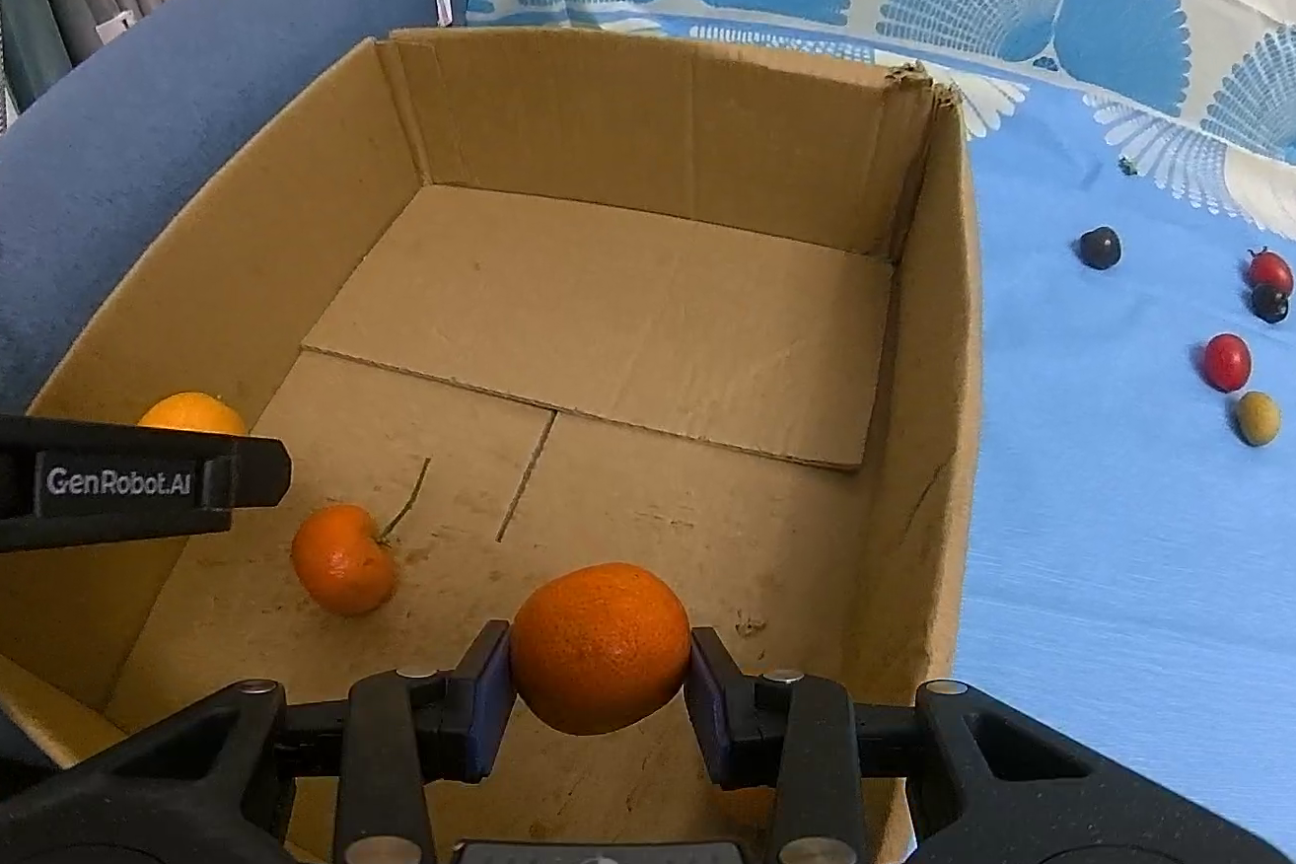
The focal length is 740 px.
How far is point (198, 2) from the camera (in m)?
0.37
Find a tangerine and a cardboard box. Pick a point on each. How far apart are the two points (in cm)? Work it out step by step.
Tangerine: at (601, 639), depth ≈ 12.3 cm
Cardboard box: at (661, 297), depth ≈ 33.6 cm
Gap in the image plane ≈ 11.2 cm
Depth gap = 33.6 - 12.3 = 21.3 cm
Straight-line distance = √(gap in the image plane² + depth gap²) = √(11.2² + 21.3²) = 24.1 cm
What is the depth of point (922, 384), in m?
0.22
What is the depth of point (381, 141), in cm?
35.3
